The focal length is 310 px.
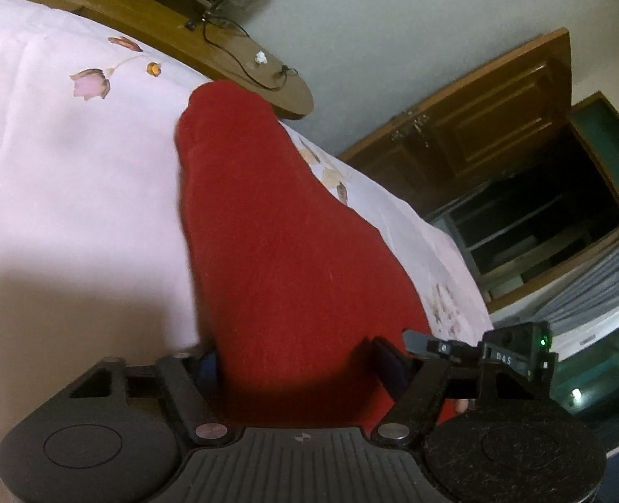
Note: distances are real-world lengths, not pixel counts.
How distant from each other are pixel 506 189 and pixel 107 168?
11.356 ft

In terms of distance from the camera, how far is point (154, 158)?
146mm

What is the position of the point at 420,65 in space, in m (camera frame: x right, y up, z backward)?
(0.443, 0.746, -1.014)

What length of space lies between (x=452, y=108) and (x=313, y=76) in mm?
592

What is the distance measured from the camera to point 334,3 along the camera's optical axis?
0.725 meters

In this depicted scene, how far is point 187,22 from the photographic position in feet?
1.510

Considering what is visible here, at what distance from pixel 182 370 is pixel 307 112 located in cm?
80.3

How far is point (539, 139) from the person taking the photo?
1.381 metres

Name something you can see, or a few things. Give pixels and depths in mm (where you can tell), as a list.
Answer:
- pink flowered bed sheet (62, 175): 95 mm
- red cloth (286, 246)

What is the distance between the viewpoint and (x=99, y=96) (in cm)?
12.6

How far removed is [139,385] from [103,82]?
16.7 centimetres

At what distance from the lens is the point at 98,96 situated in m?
0.126

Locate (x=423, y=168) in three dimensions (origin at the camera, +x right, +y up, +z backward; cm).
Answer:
(55.7, 41.1, -140.8)

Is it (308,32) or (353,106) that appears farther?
(353,106)

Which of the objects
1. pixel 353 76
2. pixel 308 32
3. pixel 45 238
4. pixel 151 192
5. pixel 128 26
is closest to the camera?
pixel 45 238

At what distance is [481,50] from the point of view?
94.3 centimetres

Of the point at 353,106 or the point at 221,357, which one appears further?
the point at 353,106

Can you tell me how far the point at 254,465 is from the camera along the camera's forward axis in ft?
0.160
